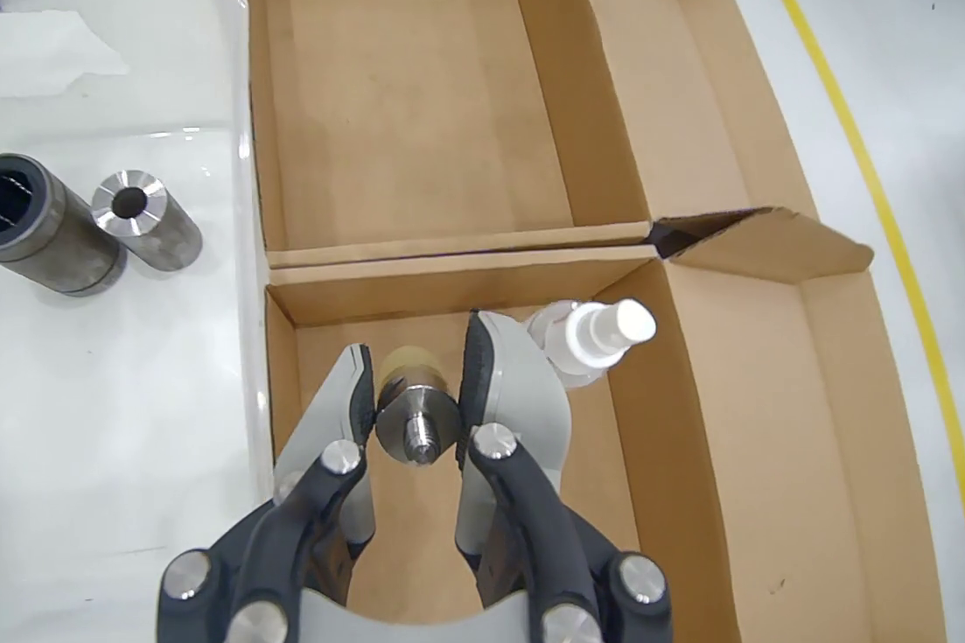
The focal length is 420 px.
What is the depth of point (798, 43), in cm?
133.1
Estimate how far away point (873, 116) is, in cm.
135.2
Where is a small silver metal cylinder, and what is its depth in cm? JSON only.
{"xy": [135, 208], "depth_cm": 21.7}
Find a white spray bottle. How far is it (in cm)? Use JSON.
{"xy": [582, 339], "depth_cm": 15.8}
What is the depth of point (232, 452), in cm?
24.4
